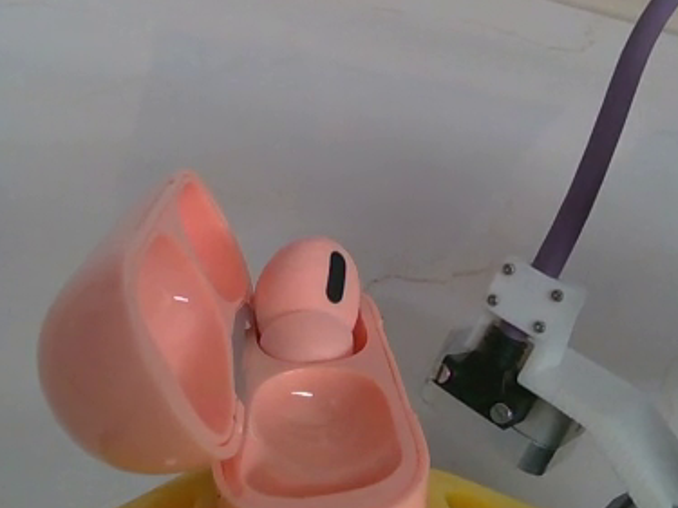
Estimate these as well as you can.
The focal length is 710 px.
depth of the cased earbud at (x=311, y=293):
8.5 cm.
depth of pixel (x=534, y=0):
55.9 cm.
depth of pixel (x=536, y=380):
18.4 cm.
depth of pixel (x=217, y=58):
37.7 cm.
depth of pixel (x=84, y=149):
30.7 cm.
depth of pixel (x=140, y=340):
6.7 cm.
